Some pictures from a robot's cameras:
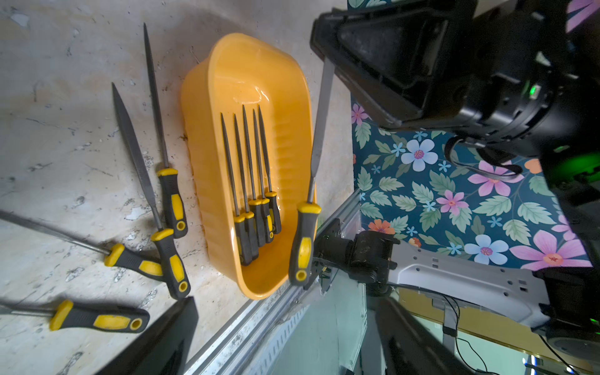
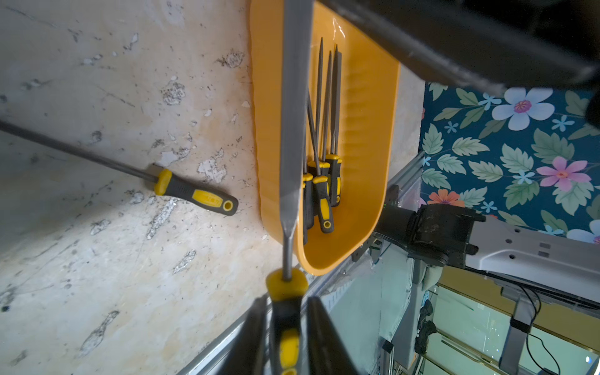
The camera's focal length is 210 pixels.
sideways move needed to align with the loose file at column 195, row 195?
0.067m to the left

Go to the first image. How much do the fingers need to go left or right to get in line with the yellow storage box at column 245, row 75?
0.055m to the left

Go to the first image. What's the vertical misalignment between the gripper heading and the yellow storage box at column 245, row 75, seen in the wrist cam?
0.088m up

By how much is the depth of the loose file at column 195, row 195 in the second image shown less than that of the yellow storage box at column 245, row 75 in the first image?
0.114m

